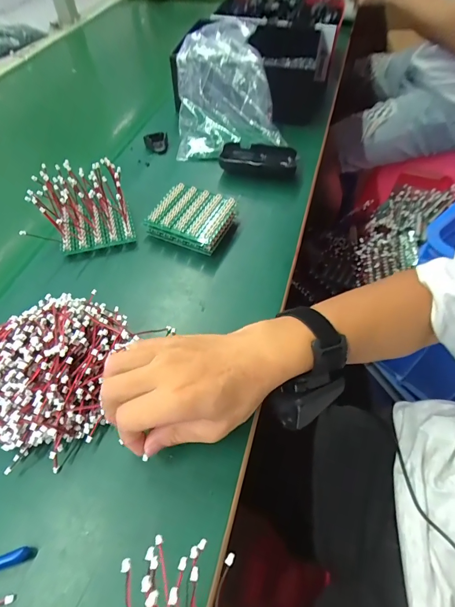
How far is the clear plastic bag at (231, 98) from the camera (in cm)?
53.7
